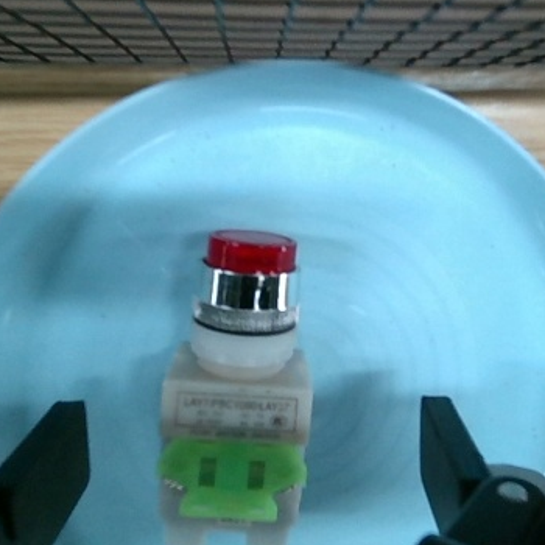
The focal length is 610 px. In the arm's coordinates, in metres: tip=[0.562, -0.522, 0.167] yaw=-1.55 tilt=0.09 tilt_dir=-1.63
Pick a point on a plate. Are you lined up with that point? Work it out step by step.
Plate: at (461, 259)
Where the gripper would land: (256, 415)
Gap right in the image ≈ 0.063 m
Gap up in the image ≈ 0.038 m
Image right, in the arm's axes = (cos(yaw), sin(yaw)) = (cos(-1.55), sin(-1.55)) = (0.021, -1.000)
Image up, in the arm's axes = (-sin(yaw), cos(yaw)) = (1.000, 0.021)
Move = gap right * image right + gap up * image up = 0.063 * (0.021, -1.000) + 0.038 * (1.000, 0.021) = (0.039, -0.062) m
Target = tip + move = (0.562, -0.522) + (0.039, -0.062) = (0.601, -0.584) m
Distance to move = sqrt(0.039^2 + (-0.062)^2) = 0.073 m
Lined up (within 0.02 m)? 0.073 >= 0.02, so no
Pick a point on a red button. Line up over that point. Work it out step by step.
Red button: at (245, 388)
Where the gripper would land: (256, 415)
Gap right in the image ≈ -0.003 m
Gap up in the image ≈ 0.013 m
Image right, in the arm's axes = (cos(yaw), sin(yaw)) = (cos(-1.55), sin(-1.55)) = (0.021, -1.000)
Image up, in the arm's axes = (-sin(yaw), cos(yaw)) = (1.000, 0.021)
Move = gap right * image right + gap up * image up = -0.003 * (0.021, -1.000) + 0.013 * (1.000, 0.021) = (0.013, 0.003) m
Target = tip + move = (0.562, -0.522) + (0.013, 0.003) = (0.575, -0.519) m
Distance to move = sqrt(0.013^2 + 0.003^2) = 0.013 m
Lined up already (within 0.02 m)? 0.013 < 0.02, so yes
